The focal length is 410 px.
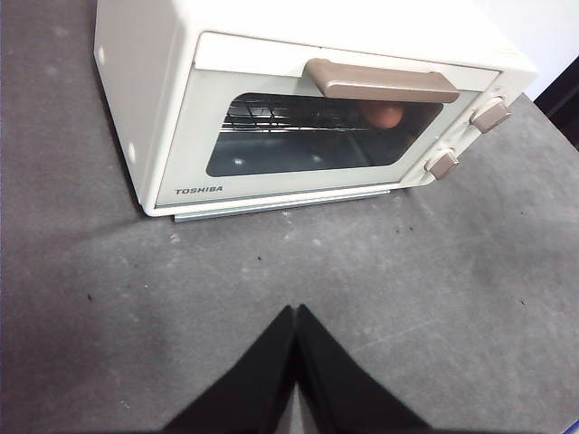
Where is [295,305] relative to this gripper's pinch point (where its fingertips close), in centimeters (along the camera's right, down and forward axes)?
(-0.2, 5.1, 25.4)

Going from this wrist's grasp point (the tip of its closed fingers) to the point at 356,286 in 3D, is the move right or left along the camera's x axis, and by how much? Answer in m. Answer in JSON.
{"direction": "right", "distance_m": 0.061}

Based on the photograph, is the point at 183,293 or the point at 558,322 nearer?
the point at 183,293

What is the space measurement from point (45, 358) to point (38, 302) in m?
0.041

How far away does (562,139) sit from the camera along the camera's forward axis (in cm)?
90.5

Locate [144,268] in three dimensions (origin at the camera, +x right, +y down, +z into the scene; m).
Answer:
(-0.125, 0.042, 0.339)

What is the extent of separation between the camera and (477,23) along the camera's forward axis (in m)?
0.403

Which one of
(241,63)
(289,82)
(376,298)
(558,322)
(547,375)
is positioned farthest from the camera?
(558,322)

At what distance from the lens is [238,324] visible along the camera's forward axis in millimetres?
343

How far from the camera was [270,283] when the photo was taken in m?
0.380

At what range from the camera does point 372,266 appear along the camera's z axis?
0.445 meters

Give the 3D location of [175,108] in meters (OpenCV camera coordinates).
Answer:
(-0.075, -0.068, 0.256)

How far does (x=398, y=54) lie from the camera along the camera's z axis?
29.4 cm

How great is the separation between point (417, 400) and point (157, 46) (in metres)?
0.352

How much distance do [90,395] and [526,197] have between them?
674 millimetres

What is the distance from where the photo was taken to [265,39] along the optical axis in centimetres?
23.8

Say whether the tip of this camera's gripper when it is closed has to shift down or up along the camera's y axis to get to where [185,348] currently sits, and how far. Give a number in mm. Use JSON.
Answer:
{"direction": "down", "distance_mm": 70}

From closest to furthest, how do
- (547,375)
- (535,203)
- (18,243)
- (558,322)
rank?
(18,243)
(547,375)
(558,322)
(535,203)

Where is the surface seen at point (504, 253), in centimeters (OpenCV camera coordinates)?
(28.2, 4.9, 56.1)

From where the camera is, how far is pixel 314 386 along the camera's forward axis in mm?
78

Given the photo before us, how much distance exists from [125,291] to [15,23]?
0.338 meters

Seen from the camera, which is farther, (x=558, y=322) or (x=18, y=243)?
(x=558, y=322)

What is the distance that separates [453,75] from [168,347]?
1.038 feet

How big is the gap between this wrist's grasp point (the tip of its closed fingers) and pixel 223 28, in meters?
0.168

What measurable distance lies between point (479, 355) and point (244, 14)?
0.398 meters

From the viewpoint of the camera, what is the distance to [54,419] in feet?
0.837

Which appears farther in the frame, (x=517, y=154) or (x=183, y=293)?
(x=517, y=154)
